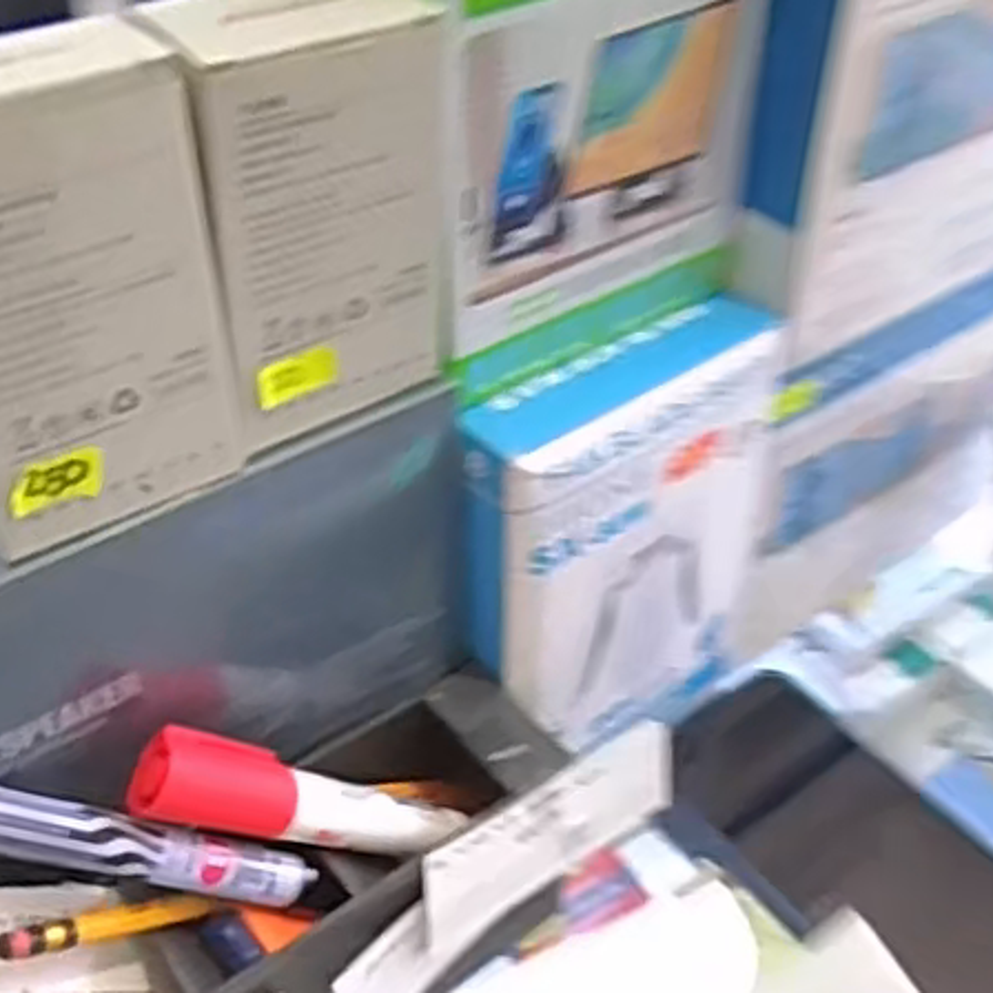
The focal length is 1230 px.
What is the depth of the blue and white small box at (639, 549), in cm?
41.8
